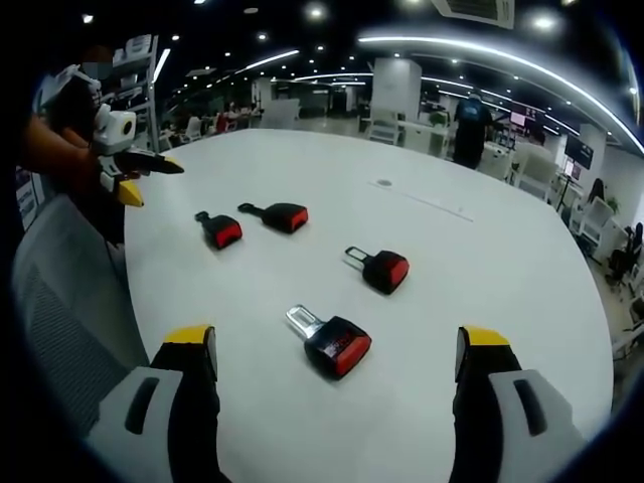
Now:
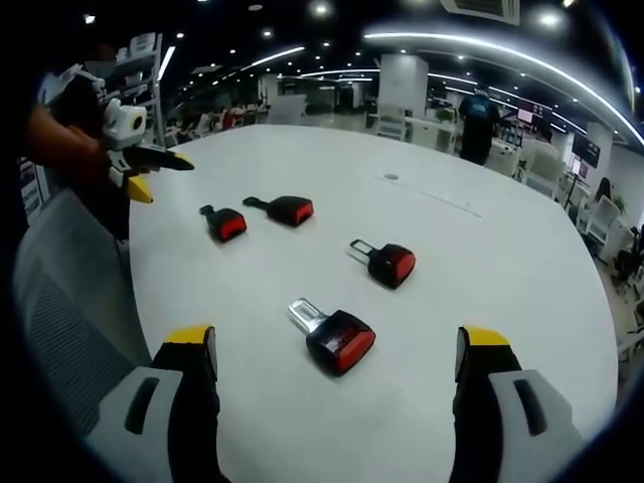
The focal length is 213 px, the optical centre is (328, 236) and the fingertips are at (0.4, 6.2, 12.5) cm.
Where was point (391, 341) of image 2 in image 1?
[387, 346]
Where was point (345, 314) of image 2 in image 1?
[342, 320]
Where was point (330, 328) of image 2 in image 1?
[327, 334]
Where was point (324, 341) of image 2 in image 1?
[322, 346]
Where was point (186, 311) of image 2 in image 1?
[183, 316]
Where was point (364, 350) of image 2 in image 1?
[361, 355]
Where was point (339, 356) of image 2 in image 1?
[337, 361]
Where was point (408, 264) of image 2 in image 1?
[401, 270]
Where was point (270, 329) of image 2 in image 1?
[268, 334]
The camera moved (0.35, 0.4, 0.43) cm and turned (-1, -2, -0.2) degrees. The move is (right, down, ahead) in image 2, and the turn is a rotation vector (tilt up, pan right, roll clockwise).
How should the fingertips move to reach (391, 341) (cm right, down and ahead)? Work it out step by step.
In image 1: (387, 346)
Lens distortion: too large to triangulate
Estimated depth: about 18.6 cm
Right of the camera: about 6.3 cm
Down from the camera: about 10.4 cm
From the fingertips = (right, down, depth) - fingertips = (6.3, 10.4, 18.6) - (0.4, 6.2, 12.5) = (5.9, 4.2, 6.1) cm
Would the fingertips close on that exact spot? no
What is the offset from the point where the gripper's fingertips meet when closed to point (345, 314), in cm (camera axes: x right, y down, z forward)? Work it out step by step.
In image 1: (342, 320)
Lens distortion: small
With the camera's turn undone = (342, 320) rotated by (1, 2, 0.2) degrees = (349, 316)
Disparity in x = 349 - 345 = 4 px, too small to triangulate
Estimated depth: about 18.6 cm
Right of the camera: about 1.6 cm
Down from the camera: about 7.1 cm
From the fingertips = (right, down, depth) - fingertips = (1.6, 7.1, 18.6) - (0.4, 6.2, 12.5) = (1.2, 0.9, 6.1) cm
Would the fingertips close on that exact spot? no
